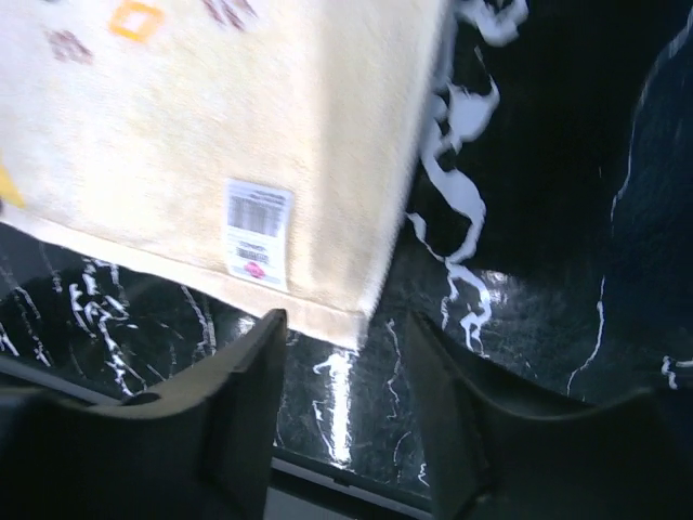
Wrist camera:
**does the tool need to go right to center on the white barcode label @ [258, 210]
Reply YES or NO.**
NO

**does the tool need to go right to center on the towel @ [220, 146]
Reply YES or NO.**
NO

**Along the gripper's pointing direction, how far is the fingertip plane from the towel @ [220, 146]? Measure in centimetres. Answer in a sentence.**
In the gripper's forward direction, the gap from the tips to the towel @ [220, 146] measures 6.4 centimetres.

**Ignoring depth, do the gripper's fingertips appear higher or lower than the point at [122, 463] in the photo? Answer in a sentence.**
The gripper's fingertips are higher in the photo.

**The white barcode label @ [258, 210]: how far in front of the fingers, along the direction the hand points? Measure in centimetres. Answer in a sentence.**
In the pointing direction, the distance still to close between the jaws and the white barcode label @ [258, 210] is 4.9 centimetres.

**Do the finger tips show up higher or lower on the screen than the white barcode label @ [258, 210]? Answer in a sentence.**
The finger tips are lower in the picture.

